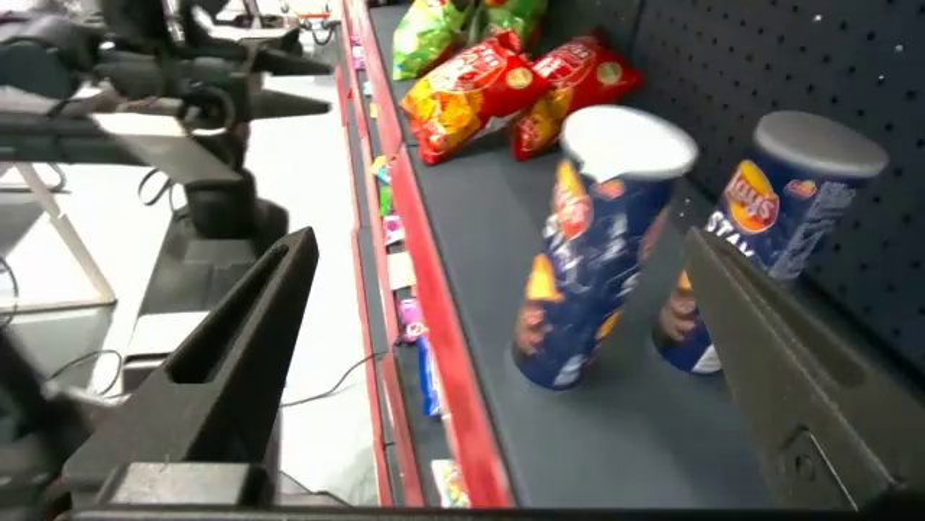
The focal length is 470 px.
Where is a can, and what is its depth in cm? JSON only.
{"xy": [630, 152], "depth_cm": 24.0}
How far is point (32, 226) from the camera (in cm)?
181.8
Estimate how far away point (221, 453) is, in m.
0.077
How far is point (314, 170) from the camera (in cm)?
218.1
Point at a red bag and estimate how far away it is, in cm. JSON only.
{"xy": [593, 77], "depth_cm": 63.4}
